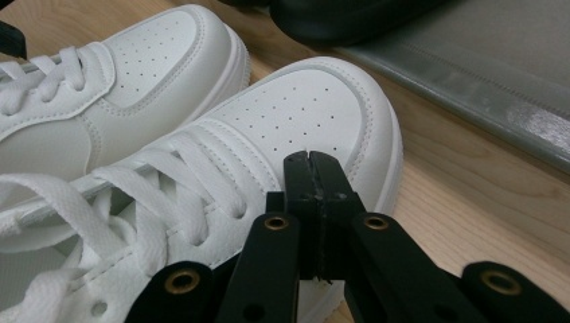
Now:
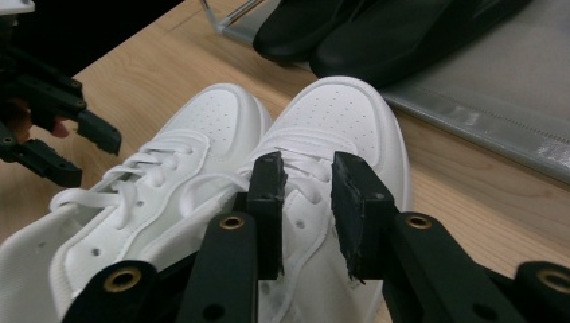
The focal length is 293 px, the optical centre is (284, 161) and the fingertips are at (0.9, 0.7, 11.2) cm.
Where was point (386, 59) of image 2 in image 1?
[367, 6]
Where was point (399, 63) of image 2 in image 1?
[384, 12]
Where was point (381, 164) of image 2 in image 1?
[356, 163]
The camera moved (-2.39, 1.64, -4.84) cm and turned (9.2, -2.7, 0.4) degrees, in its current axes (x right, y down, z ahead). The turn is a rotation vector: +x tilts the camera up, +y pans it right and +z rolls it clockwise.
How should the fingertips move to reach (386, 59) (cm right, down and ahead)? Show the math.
Same point in image 1: (367, 6)
Lens distortion: small
Without the rotation = (367, 6) rotated by (-9.2, 2.7, -0.4) degrees = (375, 60)
Parallax in x = 375 − 386 = -11 px
Pixels from centre = 375 − 284 = 91 px
Depth = (focal length × move right − pixels from centre × move ahead) ÷ parallax = (293 × (-2.39) − 91 × (-4.84)) ÷ (-11) = (-700.27 − (-440.44)) ÷ (-11) = -259.83 ÷ (-11) = 23.6 cm
Right of the camera = (x − centre x) × depth ÷ focal length = (386 − 284) × 23.6 ÷ 293 = 8.2 cm
Down from the camera = (y − centre y) × depth ÷ focal length = (59 − 161) × 23.6 ÷ 293 = -8.2 cm
Offset = (right, down, depth) − fingertips = (8.2, -8.2, 23.6) − (0.9, 0.7, 11.2) = (7.3, -8.9, 12.4) cm
Between the fingers? no
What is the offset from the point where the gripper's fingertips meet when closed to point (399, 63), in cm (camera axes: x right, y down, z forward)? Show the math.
Same point in image 1: (384, 12)
Lens distortion: small
Without the rotation = (384, 12) rotated by (-9.2, 2.7, -0.4) degrees = (392, 65)
Parallax in x = 392 − 399 = -7 px, too small to triangulate
Depth ≈ 23.9 cm
Right of the camera = (x − centre x) × depth ÷ focal length = (399 − 284) × 23.9 ÷ 293 = 9.4 cm
Down from the camera = (y − centre y) × depth ÷ focal length = (63 − 161) × 23.9 ÷ 293 = -8.0 cm
Offset = (right, down, depth) − fingertips = (9.4, -8.0, 23.9) − (0.9, 0.7, 11.2) = (8.5, -8.7, 12.7) cm
Between the fingers? no
